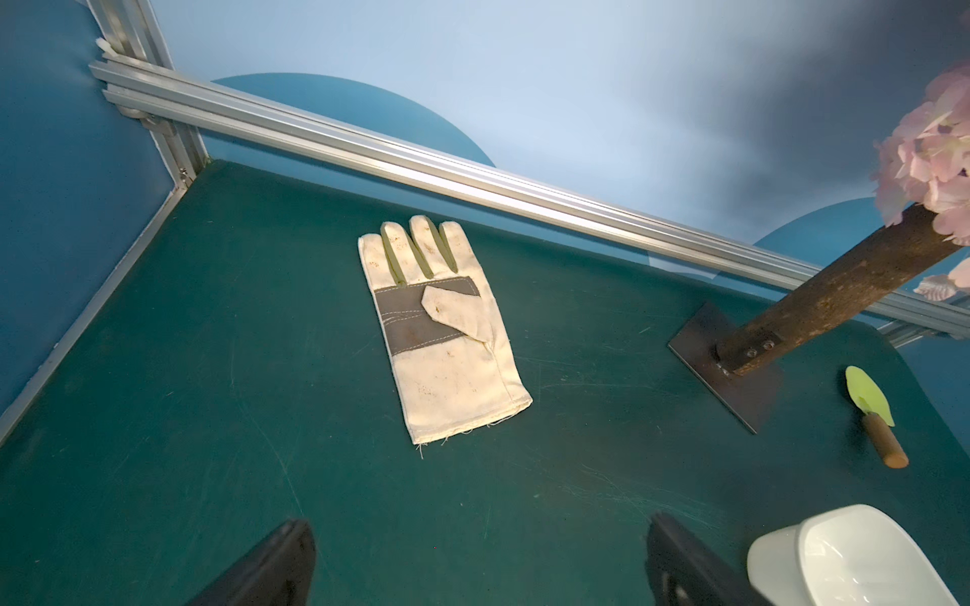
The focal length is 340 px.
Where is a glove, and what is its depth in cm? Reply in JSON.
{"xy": [449, 350], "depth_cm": 34.7}
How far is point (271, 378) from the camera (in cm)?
29.3
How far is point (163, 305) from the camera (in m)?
0.301
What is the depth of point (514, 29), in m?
0.316
